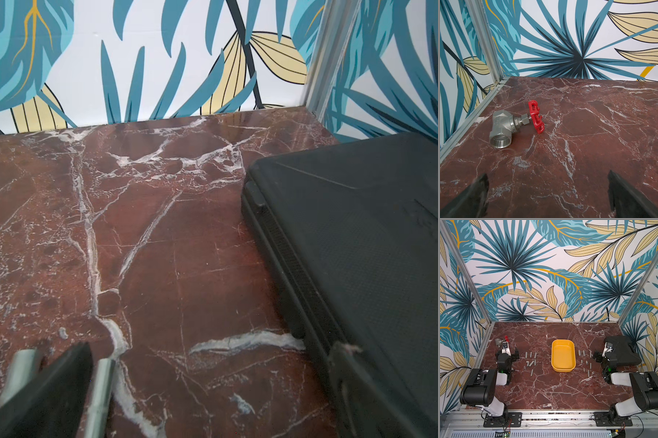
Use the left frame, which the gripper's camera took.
how far do I still have to push forward to be even with the closed black hard case at (411, 284)
Use a full sentence. -> Only counting the approach direction, the closed black hard case at (411, 284) is forward of the fingertip plane by 4.9 cm.
From the wrist camera, does the closed black hard case at (411, 284) show up left or right of the gripper? Use a full sentence. -> To center on the closed black hard case at (411, 284), the arm must translate right.
